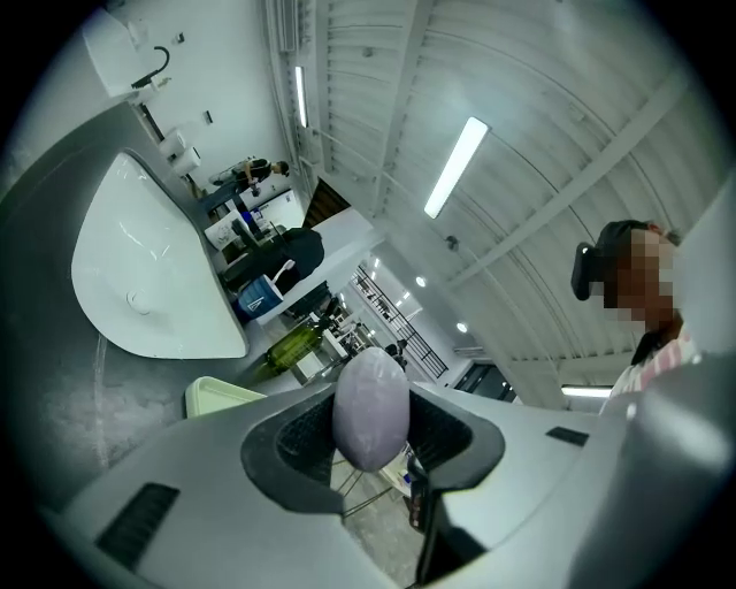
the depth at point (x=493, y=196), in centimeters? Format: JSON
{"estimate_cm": 140}
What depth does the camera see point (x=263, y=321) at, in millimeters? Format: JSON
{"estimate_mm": 2322}
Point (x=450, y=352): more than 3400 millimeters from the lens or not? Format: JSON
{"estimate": true}
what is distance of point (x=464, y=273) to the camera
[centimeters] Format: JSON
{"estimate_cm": 224}
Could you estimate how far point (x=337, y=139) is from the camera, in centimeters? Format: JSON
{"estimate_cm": 252}
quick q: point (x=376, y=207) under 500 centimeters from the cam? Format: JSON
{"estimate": true}
